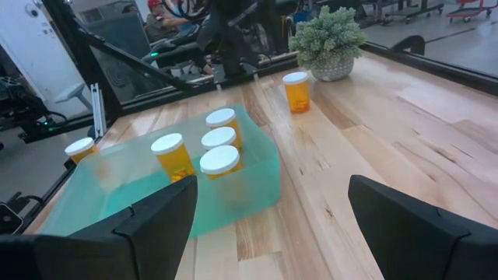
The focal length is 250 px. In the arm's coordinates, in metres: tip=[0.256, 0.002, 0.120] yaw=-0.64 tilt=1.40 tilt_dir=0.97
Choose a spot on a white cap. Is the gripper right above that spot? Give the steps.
White cap: pixel (220, 159)
Going straight down, the gripper lands: below the image
Offset right in the image ≈ -0.060 m
Offset up in the image ≈ 0.139 m
Image right, in the arm's axes = (cos(yaw), sin(yaw)) = (cos(-0.64), sin(-0.64)) = (0.802, -0.597)
Image up, in the arm's axes = (-sin(yaw), cos(yaw)) = (0.597, 0.802)
Move = offset right * image right + offset up * image up = -0.060 * (0.802, -0.597) + 0.139 * (0.597, 0.802) = (0.035, 0.147) m
Goal = tip + move = (0.256, 0.002) + (0.035, 0.147) = (0.291, 0.149) m
Length of the move = sqrt(0.035^2 + 0.147^2) = 0.151 m
Lined up (within 0.02 m)? 0.151 >= 0.02, so no
